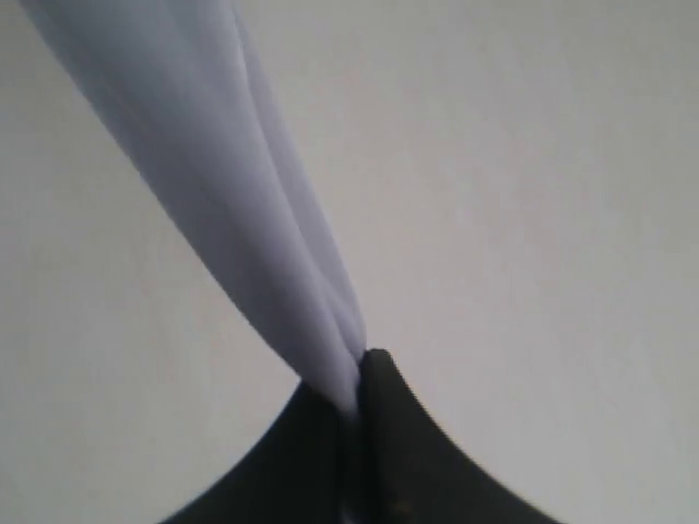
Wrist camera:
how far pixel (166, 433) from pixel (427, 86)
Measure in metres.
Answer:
roughly 0.309 m
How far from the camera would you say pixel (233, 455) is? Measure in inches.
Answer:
Looks like 14.8 in.
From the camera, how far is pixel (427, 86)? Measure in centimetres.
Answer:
40.8 cm from the camera.
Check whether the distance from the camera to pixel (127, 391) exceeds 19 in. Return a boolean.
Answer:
false
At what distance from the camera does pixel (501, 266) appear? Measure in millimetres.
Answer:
Somewhere near 437 mm.
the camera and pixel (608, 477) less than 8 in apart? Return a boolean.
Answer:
false
